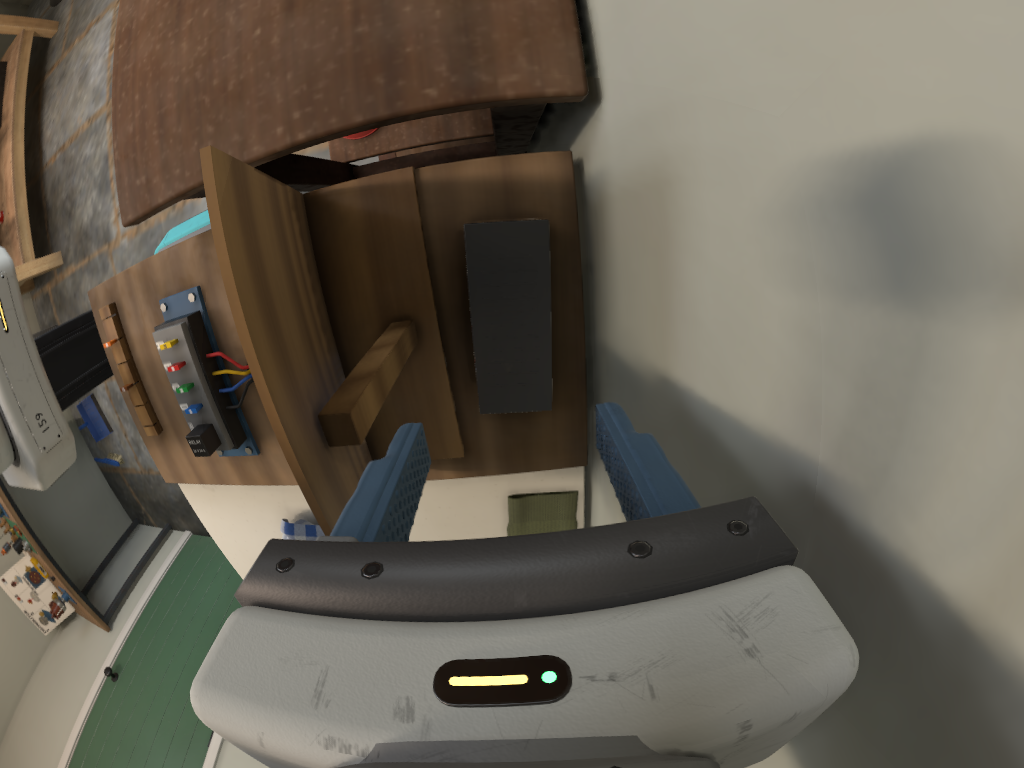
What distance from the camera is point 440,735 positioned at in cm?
3.6

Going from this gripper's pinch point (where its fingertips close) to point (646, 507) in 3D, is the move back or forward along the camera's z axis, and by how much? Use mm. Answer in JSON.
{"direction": "back", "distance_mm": 67}

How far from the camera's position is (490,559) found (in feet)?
0.223

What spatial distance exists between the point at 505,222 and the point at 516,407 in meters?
0.145

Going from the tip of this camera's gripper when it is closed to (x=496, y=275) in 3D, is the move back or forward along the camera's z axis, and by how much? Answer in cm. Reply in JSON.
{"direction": "forward", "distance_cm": 11.1}

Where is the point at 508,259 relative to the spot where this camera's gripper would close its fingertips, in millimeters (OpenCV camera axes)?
(-2, -108, 106)

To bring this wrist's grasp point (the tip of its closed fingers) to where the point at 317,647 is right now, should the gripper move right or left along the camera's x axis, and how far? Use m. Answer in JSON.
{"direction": "left", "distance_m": 0.031}

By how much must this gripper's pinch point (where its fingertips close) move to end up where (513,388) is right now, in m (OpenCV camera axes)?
(0.002, -0.017, 0.151)

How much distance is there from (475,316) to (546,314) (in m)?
0.052

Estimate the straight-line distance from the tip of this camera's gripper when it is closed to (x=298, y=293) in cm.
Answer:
15.2

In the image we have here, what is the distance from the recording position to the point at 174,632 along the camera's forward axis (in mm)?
1059

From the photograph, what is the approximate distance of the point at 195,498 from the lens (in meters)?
0.454

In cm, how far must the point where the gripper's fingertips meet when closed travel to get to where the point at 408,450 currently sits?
4.4

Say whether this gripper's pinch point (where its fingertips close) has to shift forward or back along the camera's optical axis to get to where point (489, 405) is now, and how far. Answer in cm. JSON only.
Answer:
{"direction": "forward", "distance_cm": 15.7}

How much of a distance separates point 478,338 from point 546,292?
0.061 meters

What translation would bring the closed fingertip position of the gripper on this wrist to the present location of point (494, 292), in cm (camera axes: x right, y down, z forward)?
(-1.2, -8.7, 11.6)

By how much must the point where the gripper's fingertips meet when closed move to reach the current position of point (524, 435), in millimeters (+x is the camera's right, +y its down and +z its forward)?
(13, 29, 218)

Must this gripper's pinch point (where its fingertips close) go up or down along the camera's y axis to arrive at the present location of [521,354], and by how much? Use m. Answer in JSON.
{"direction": "up", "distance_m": 0.043}

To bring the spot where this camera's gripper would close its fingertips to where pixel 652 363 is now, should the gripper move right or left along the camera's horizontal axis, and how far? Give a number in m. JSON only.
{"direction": "right", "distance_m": 0.074}

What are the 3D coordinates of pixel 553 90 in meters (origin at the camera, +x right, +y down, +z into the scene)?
(0.024, -0.170, 0.184)
